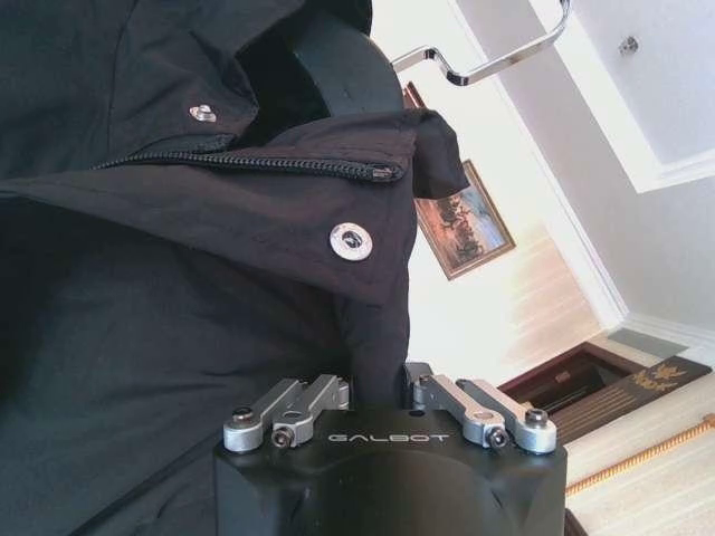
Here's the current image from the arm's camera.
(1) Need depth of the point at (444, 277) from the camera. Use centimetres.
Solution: Its depth is about 366 cm.
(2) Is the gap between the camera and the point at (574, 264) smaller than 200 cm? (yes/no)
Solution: No.
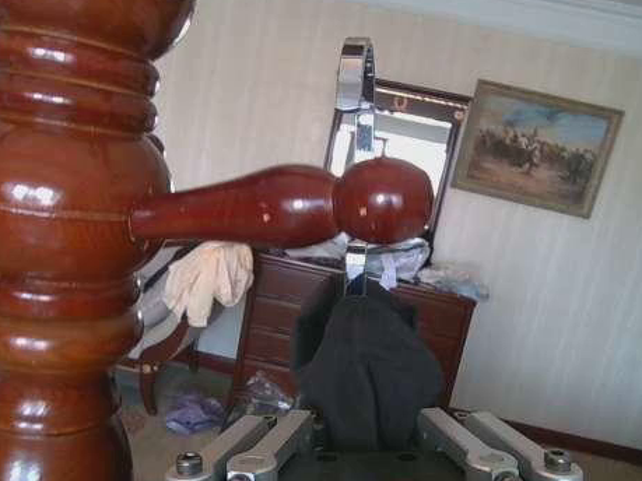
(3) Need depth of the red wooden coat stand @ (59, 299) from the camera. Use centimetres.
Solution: Its depth is about 22 cm.
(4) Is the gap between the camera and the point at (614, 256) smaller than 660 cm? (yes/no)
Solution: Yes.
